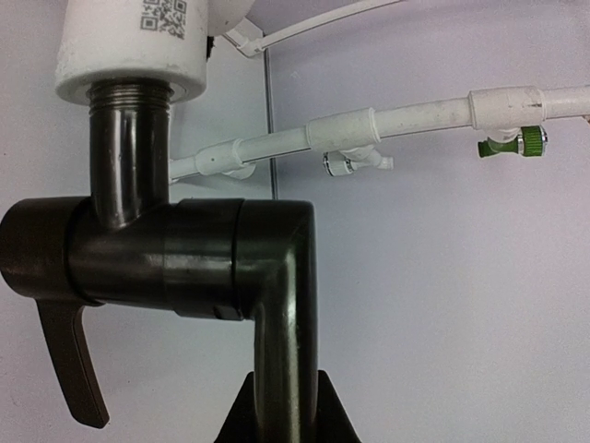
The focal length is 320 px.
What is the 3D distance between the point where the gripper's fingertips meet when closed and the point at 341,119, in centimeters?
23.0

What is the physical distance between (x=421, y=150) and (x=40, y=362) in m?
0.715

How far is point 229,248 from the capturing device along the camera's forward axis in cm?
5.8

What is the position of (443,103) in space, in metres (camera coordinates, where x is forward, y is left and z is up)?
(0.228, -0.128, 0.097)

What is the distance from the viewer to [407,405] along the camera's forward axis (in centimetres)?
58.4

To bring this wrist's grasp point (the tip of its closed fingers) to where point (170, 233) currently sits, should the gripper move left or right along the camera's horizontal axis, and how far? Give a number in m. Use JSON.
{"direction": "left", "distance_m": 0.026}

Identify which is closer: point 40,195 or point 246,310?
point 246,310

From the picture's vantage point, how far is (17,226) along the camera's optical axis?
0.193ft

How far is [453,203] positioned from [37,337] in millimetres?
695

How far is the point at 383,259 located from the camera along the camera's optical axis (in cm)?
63.2

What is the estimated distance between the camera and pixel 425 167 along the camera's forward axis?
59.4cm

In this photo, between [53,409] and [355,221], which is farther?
[355,221]

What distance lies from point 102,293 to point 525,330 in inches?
26.83

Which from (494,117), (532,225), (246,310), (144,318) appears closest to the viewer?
(246,310)

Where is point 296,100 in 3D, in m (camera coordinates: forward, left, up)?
(0.746, -0.020, 0.300)

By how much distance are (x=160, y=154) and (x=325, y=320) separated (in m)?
0.678

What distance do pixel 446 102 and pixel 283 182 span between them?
54.7 centimetres

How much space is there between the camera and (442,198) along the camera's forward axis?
0.577 meters

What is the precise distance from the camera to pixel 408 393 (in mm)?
585

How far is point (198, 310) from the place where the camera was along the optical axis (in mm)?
62

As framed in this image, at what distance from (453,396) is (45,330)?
0.710m

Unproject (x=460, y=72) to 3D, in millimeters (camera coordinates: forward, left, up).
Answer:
(554, -364, 316)

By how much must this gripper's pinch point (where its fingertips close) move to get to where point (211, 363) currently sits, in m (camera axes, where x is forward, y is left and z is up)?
(0.398, 0.132, -0.188)

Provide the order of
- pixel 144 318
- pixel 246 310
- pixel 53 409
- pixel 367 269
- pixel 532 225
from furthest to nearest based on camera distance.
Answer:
pixel 367 269
pixel 532 225
pixel 144 318
pixel 53 409
pixel 246 310

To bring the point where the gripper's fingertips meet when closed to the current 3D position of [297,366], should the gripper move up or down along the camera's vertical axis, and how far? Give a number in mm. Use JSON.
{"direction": "up", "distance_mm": 23}

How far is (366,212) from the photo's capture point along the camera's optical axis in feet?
2.149
